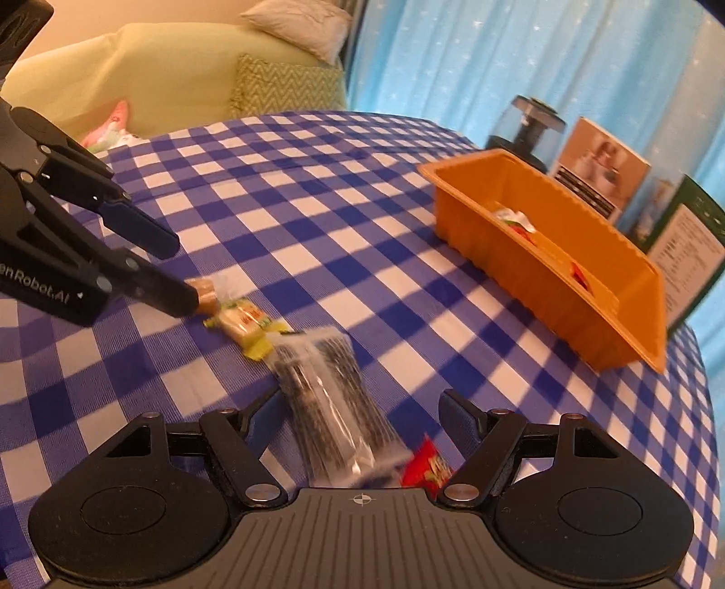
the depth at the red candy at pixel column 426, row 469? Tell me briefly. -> It's about 12.8 centimetres away.
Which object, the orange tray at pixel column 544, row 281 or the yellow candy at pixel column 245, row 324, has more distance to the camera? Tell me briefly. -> I'd go with the orange tray.
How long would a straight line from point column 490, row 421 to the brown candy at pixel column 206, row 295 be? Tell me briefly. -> It comes to 16.5 centimetres.
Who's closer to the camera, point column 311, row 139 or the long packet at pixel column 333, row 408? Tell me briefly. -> The long packet at pixel column 333, row 408, it seems.
